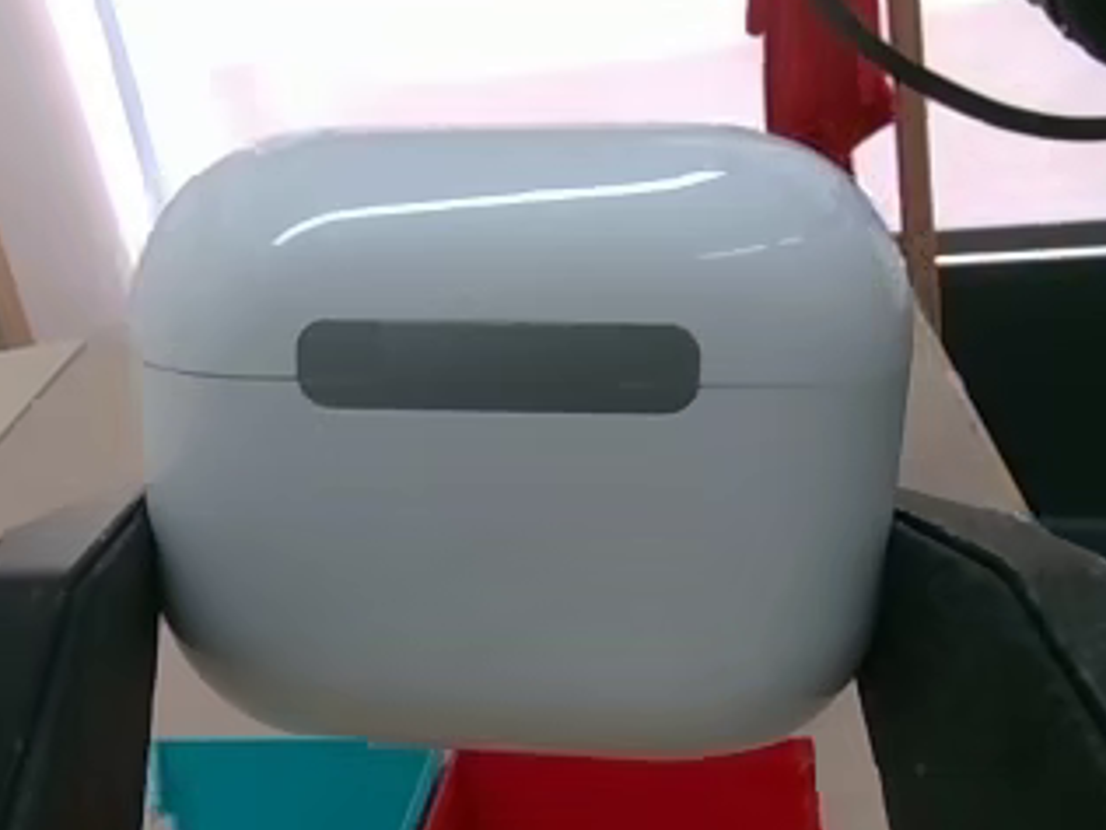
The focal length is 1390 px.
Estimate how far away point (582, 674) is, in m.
0.093
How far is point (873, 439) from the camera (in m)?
0.085
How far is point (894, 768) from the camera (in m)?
0.094
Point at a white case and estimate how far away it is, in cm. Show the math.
Pixel: (463, 509)
Opposite edges: (148, 439), (901, 439)
Size in pixels = 901 - 148 = 753 px
True size: about 4.8 cm
Distance = focal length * true size / size in pixels = 1390 * 4.8 / 753 = 8.9 cm
